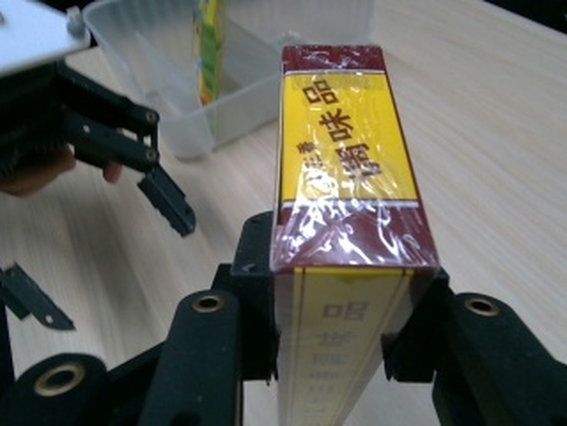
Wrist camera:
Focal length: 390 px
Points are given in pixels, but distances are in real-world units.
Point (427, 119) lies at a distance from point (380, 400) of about 252 millimetres.
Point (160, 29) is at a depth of 375 millimetres.
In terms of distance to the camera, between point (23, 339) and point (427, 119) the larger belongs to point (427, 119).
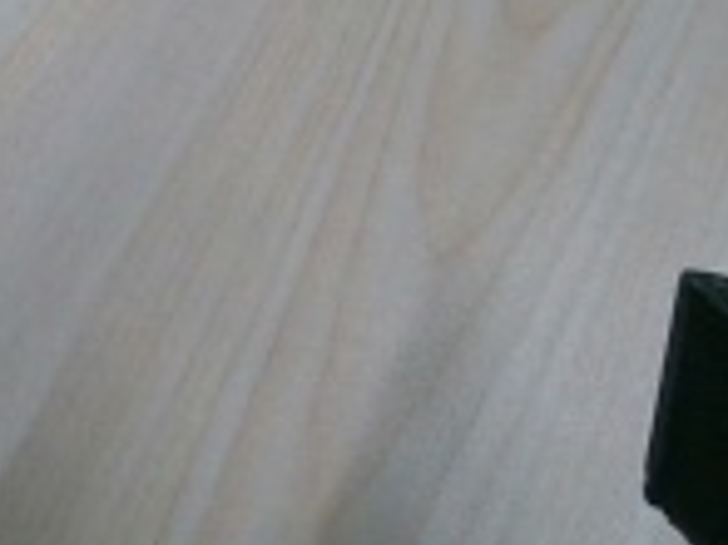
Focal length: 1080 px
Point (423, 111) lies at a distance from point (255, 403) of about 53 millimetres.
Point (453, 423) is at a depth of 142 millimetres.
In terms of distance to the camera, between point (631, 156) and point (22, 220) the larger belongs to point (631, 156).
